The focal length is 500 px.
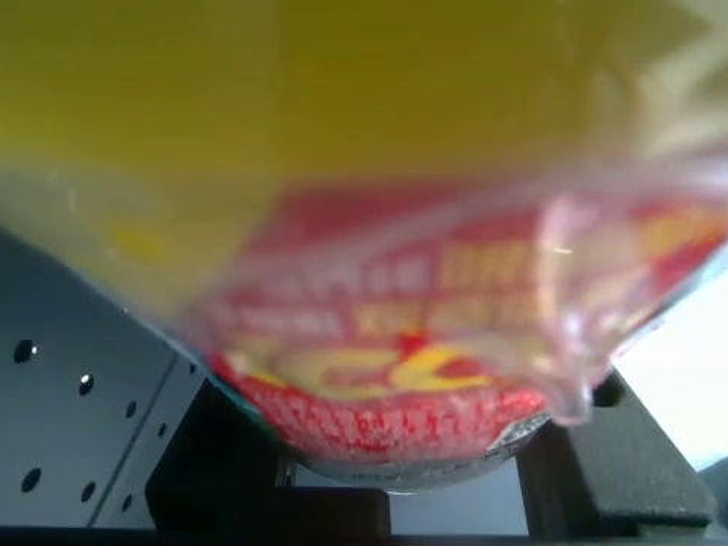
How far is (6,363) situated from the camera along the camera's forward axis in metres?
0.106

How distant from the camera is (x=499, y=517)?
7.52 inches

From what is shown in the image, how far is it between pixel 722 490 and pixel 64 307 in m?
0.237

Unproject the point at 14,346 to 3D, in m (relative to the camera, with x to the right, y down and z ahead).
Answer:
(-0.078, 0.016, 0.108)

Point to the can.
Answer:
(390, 378)

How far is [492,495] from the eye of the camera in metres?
0.199

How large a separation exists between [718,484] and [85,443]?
8.95 inches

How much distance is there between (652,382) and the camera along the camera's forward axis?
211mm

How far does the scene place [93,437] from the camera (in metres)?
0.142

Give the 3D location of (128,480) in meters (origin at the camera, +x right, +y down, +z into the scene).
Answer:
(-0.081, 0.071, 0.166)

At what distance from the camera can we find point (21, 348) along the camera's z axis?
11.2 centimetres

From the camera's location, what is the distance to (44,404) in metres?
0.120

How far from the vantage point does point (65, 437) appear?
0.430 ft
